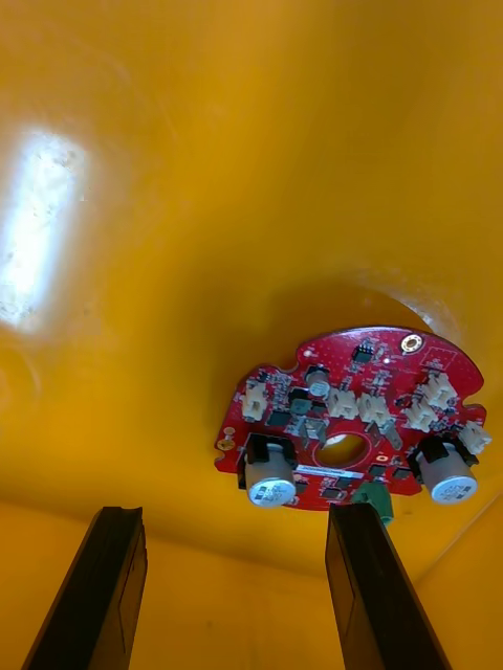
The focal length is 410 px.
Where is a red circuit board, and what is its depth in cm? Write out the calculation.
Pixel: (398, 378)
Opposite edges: (217, 440), (467, 397)
Size in pixels = √((467 - 217)² + (440 - 397)²) = 254 px
Physical size ≈ 8.5 cm
Distance = focal length × physical size / size in pixels = 410 × 8.5 / 254 = 13.7 cm
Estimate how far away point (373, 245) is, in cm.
12.5
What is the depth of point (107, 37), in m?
0.10
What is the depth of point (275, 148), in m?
0.11
